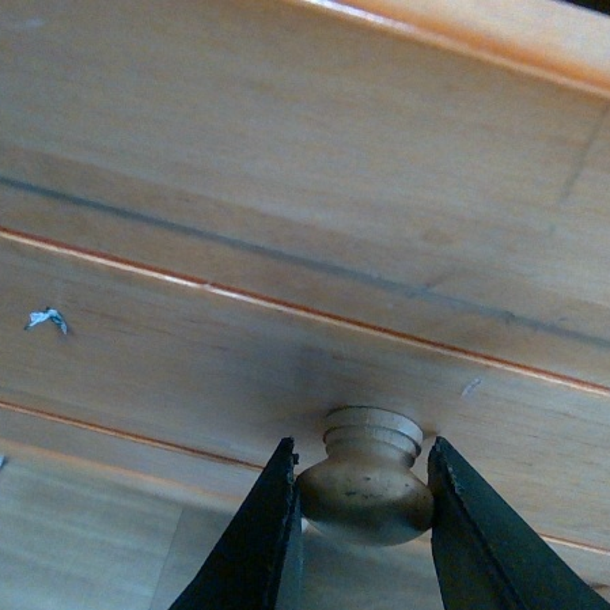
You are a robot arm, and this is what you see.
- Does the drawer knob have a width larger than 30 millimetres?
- no
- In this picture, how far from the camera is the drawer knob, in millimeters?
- The drawer knob sits about 84 millimetres away.
